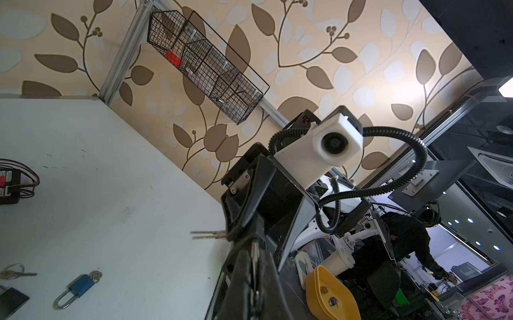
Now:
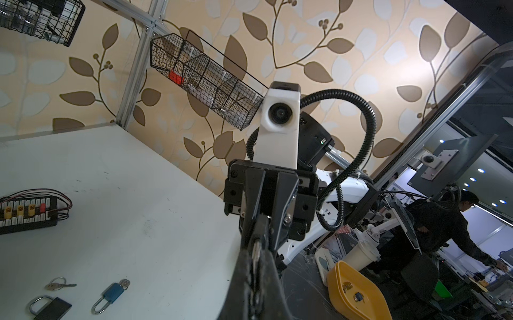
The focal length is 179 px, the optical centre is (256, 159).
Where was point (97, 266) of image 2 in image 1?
[65, 254]
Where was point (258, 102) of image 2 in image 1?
[258, 98]
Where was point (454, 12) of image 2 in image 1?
[450, 42]
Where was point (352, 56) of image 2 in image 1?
[354, 67]
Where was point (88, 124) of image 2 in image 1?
[65, 94]
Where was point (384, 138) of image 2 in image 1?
[374, 151]
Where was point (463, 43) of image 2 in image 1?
[454, 72]
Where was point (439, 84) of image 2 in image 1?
[428, 107]
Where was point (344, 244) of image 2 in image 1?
[322, 249]
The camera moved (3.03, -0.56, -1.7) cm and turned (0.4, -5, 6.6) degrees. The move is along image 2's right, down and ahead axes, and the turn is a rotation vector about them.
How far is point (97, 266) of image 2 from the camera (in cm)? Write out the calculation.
In image 1: (65, 254)
Lens distortion: small, but non-square pixels can throw off triangulation
Depth by eye ≈ 37.4 cm
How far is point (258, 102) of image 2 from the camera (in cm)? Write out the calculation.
In image 1: (258, 98)
Lens distortion: small
Without the rotation = (258, 98) rotated by (-0.4, 5, -6.6) degrees = (267, 98)
Parallax in x = 267 - 258 = 9 px, too small to triangulate
Depth by eye ≈ 65.8 cm
